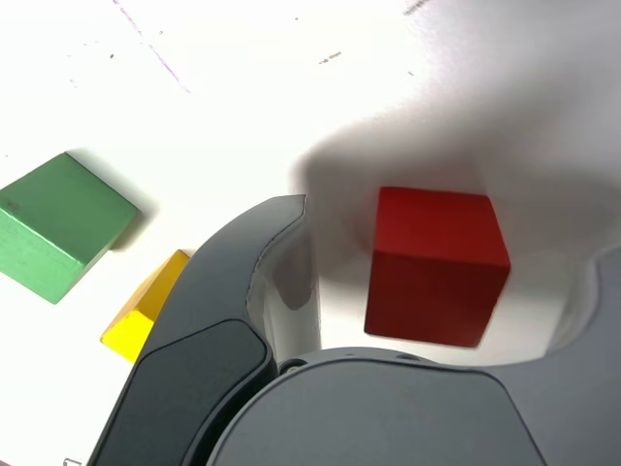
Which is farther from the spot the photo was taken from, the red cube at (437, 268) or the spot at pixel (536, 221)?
the spot at pixel (536, 221)

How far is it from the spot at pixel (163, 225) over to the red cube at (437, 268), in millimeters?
about 128mm

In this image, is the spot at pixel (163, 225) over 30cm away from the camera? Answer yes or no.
no

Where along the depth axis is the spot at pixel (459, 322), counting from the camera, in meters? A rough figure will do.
about 0.12m

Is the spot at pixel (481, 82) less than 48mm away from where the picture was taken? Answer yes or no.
no

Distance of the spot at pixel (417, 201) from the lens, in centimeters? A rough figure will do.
about 14cm

